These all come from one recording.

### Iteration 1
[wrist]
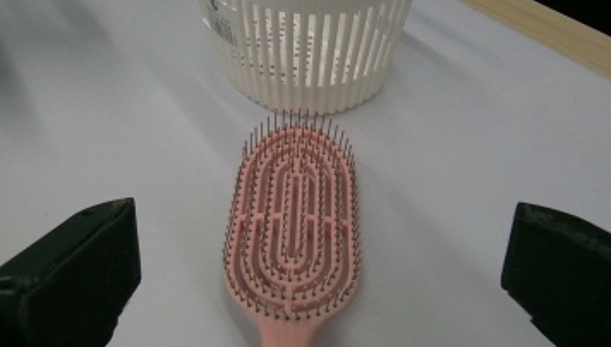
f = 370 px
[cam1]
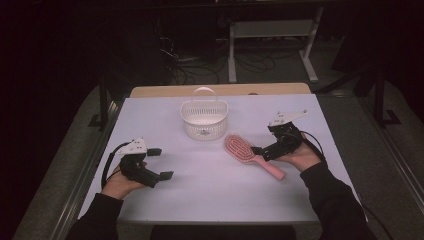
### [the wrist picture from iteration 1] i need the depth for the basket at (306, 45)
21.4cm


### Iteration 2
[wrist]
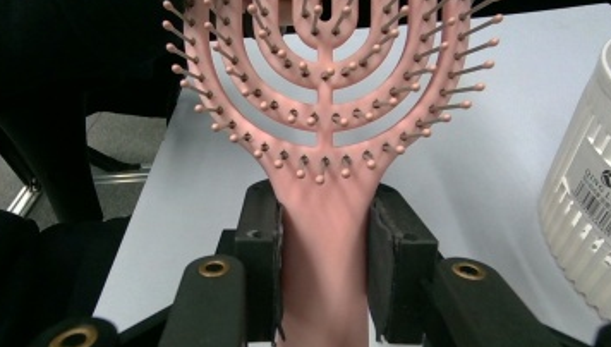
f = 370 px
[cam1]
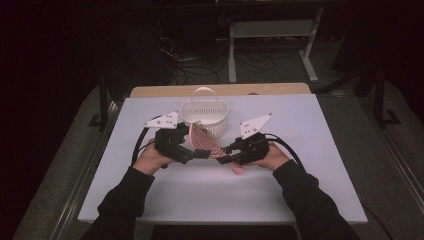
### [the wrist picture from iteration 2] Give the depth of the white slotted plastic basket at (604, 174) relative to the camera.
17.1cm


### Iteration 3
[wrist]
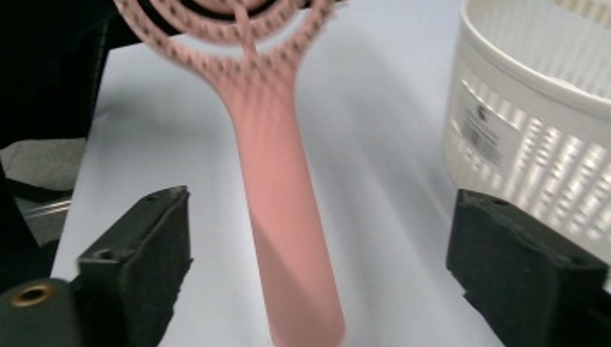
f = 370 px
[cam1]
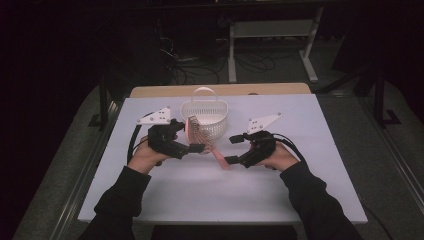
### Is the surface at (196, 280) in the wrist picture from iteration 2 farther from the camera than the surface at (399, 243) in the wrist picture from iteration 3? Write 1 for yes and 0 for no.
0

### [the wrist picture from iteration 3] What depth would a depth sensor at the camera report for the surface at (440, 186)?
25.3cm

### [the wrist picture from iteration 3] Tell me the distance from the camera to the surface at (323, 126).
31.2cm

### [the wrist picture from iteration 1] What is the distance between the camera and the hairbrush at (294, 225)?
20.4cm

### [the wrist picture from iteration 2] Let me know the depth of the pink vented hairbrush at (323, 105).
7.4cm

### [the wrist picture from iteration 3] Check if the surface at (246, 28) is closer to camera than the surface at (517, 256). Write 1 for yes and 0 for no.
0

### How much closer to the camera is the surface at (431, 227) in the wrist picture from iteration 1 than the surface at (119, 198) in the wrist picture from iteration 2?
88.3cm

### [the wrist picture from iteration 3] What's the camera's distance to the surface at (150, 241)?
7.1cm

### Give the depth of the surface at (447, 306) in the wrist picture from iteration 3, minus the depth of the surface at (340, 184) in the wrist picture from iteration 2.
11.9cm

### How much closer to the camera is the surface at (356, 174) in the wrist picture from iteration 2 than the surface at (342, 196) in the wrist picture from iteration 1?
14.7cm

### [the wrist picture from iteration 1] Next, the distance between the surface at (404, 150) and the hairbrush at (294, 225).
9.8cm

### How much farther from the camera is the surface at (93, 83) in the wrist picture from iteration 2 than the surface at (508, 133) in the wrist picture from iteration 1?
4.6cm

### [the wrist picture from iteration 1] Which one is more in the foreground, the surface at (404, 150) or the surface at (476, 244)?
The surface at (476, 244)

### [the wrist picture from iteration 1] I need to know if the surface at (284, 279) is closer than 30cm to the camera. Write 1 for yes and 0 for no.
1

